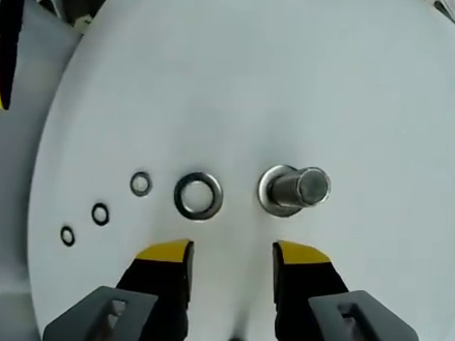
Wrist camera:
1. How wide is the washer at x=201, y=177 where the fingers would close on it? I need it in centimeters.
3.4 cm
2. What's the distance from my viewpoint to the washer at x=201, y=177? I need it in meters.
0.156 m
